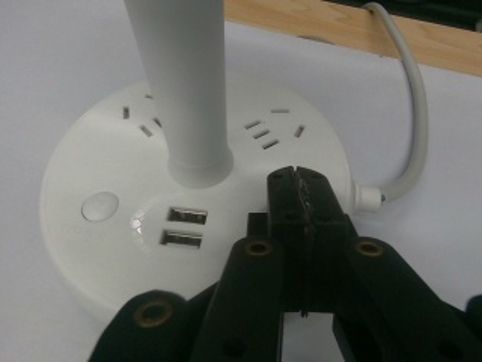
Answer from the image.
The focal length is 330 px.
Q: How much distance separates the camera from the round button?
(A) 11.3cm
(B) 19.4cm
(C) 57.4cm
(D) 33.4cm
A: (A) 11.3cm
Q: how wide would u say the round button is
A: 1.3cm
